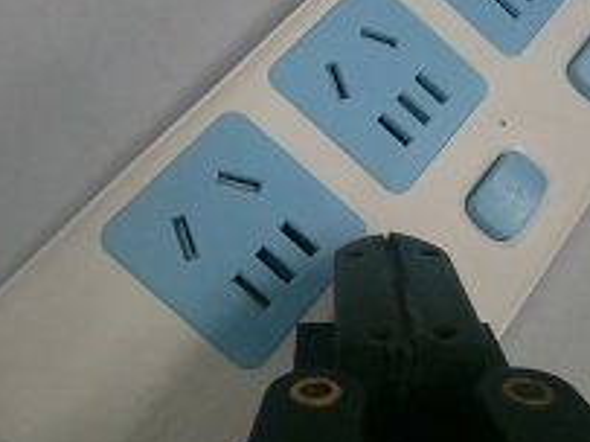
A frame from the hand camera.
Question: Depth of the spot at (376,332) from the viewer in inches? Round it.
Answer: About 3 in.

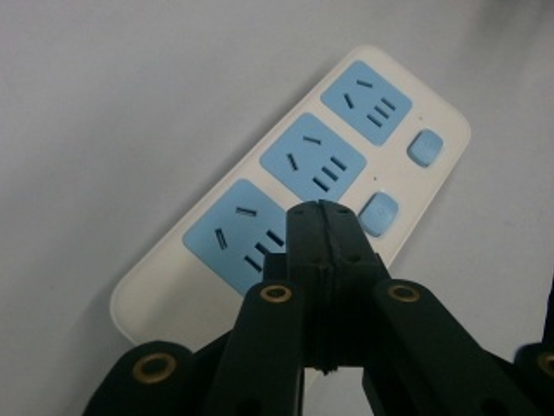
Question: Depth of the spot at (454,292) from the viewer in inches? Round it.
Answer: About 7 in.

